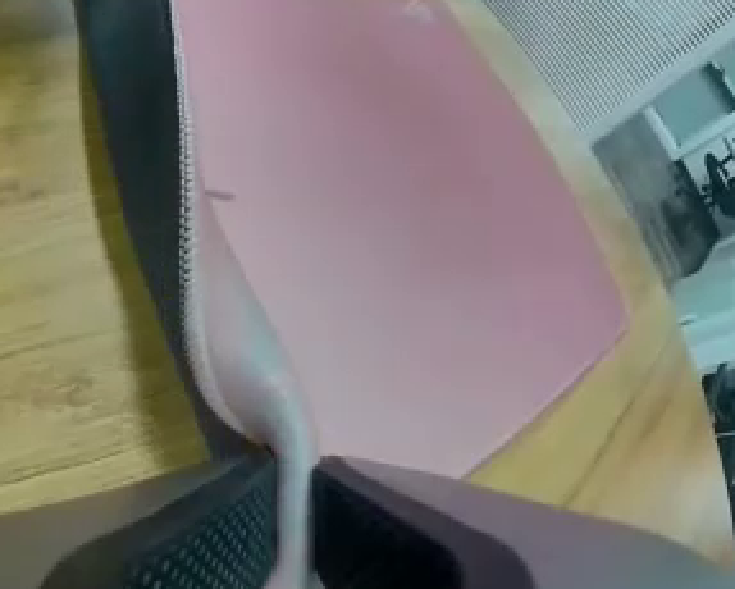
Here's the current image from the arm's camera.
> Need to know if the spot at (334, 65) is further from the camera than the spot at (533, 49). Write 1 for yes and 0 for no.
0
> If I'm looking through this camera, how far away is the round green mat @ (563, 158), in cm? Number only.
not in this picture
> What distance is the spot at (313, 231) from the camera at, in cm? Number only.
20.6
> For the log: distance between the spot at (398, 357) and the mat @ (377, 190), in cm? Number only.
10.3
